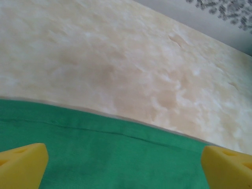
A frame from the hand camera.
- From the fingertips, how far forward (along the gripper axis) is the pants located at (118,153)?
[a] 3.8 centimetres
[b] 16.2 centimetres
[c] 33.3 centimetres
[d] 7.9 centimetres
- [d]
